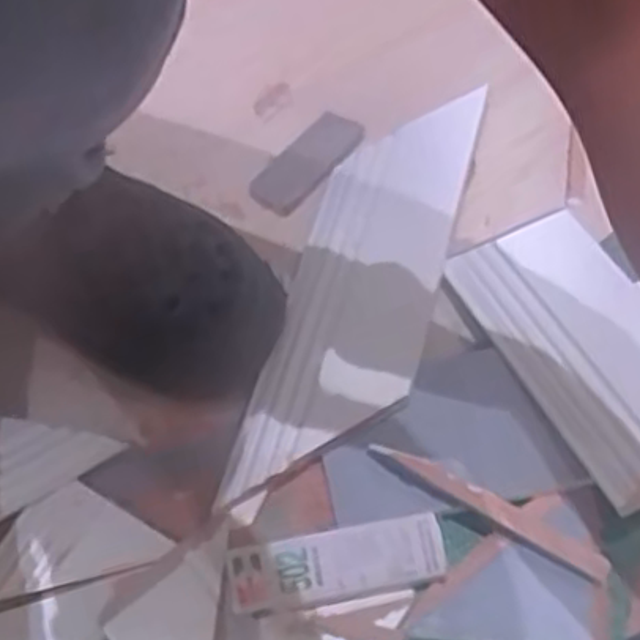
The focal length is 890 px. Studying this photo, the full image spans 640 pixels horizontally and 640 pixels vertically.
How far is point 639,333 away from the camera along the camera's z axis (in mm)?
575

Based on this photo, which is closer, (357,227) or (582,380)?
(582,380)

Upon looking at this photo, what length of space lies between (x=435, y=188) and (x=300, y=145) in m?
0.117

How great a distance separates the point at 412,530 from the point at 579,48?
309 mm

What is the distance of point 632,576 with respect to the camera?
518mm

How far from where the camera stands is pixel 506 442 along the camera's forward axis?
54.2 centimetres

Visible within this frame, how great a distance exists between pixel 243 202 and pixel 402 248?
133mm

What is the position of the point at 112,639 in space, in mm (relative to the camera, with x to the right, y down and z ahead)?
(-115, 177, 486)

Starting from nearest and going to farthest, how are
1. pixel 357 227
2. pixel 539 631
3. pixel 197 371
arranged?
pixel 539 631 < pixel 197 371 < pixel 357 227

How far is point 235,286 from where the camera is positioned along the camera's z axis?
0.576m

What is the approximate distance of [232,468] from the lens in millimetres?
546

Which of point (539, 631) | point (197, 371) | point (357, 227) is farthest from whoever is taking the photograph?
point (357, 227)

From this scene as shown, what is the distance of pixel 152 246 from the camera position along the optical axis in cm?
57.5

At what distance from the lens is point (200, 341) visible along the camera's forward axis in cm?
55.9

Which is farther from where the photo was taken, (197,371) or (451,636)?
(197,371)

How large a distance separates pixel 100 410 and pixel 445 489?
0.233m

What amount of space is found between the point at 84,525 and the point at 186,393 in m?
0.100

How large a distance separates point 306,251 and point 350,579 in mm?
241

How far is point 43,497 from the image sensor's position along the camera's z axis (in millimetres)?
537

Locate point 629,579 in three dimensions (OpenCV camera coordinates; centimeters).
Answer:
(18.3, 15.3, 51.8)

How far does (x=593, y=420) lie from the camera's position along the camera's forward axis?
0.532 metres

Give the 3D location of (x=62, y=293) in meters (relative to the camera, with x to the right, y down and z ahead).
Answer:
(-0.159, -0.016, 0.552)

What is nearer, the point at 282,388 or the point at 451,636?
the point at 451,636
